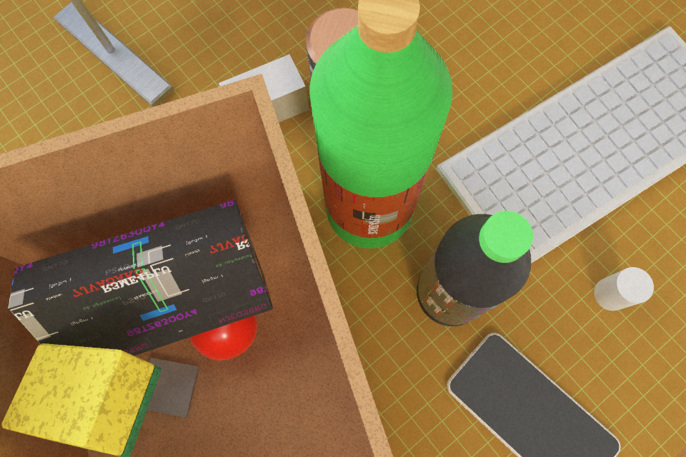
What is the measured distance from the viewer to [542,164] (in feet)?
1.870

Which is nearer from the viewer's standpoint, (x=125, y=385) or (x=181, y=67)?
(x=125, y=385)

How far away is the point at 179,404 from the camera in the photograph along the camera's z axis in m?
0.520

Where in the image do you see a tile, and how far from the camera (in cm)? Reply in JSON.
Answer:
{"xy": [174, 388], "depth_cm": 52.4}

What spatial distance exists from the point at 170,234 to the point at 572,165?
1.273 feet

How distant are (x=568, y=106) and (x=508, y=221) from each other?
29.2 centimetres

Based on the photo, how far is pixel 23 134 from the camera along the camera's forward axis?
1.987 ft

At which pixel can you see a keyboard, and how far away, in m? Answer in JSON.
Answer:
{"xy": [582, 146], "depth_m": 0.575}

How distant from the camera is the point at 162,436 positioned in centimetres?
51.9

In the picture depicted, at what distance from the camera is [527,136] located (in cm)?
57.9

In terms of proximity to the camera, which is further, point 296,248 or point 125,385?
point 296,248

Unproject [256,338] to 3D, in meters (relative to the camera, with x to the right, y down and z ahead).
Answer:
(-0.081, 0.104, 0.541)

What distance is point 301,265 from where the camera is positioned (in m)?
0.560

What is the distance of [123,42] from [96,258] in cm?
32.2

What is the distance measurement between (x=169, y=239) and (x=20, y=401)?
0.486ft

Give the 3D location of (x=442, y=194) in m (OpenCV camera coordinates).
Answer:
(0.101, -0.034, 0.581)

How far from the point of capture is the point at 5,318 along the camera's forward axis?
1.492 feet

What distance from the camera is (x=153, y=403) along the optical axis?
521 mm

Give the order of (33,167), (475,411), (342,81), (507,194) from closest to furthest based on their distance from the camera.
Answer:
(342,81)
(33,167)
(475,411)
(507,194)
